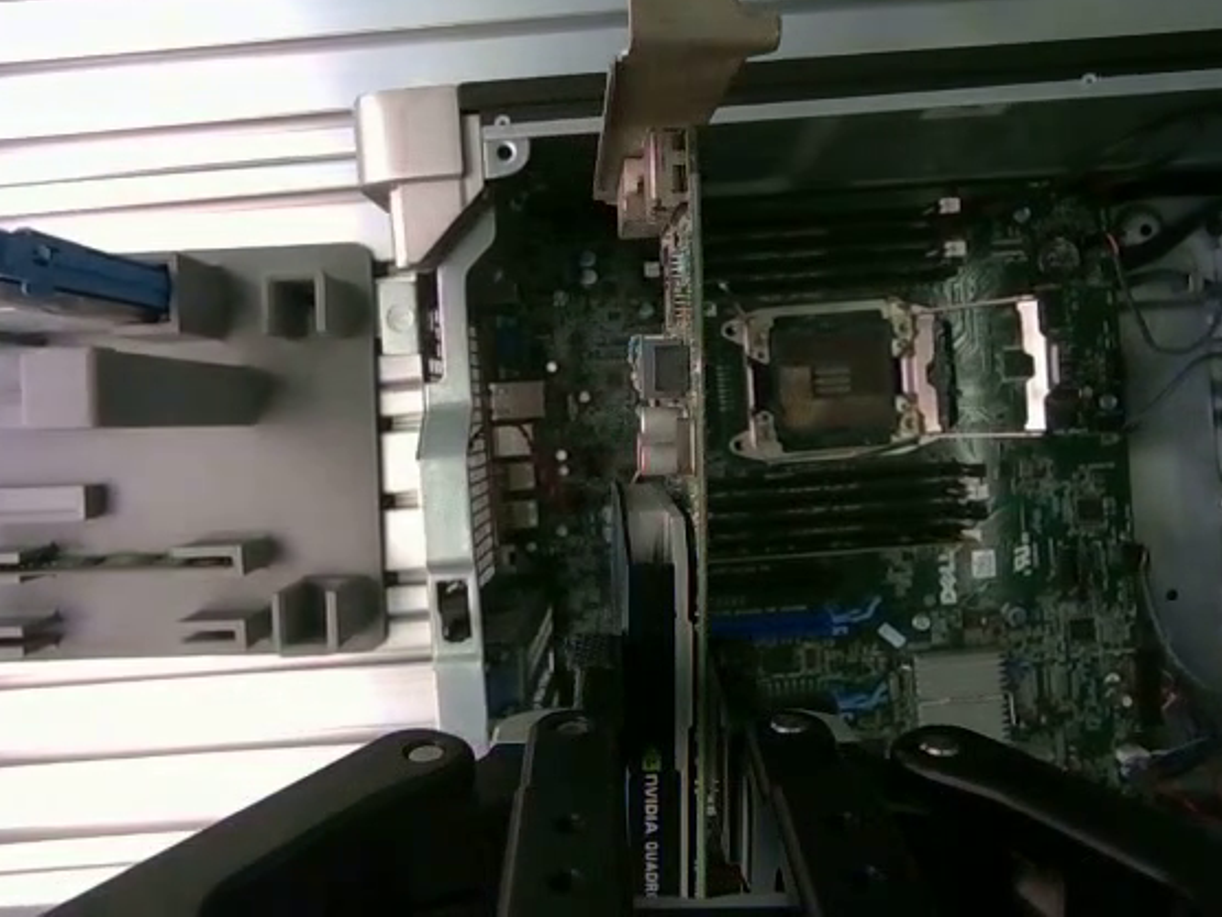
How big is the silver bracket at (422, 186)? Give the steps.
Physical span: about 5.4 cm
Edge pixels: (414, 90), (429, 261)
Apparent span = sqrt((429 - 414)^2 + (261 - 90)^2) = 172 px
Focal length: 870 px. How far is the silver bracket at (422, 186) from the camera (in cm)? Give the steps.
Depth = focal length * physical span / apparent span = 870 * 5.4 / 172 = 27.3 cm
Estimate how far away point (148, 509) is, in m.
0.44
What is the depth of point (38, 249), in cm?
31.5
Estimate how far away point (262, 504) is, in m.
0.44
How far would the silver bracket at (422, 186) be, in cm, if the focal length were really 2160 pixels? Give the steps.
Depth = focal length * physical span / apparent span = 2160 * 5.4 / 172 = 67.8 cm
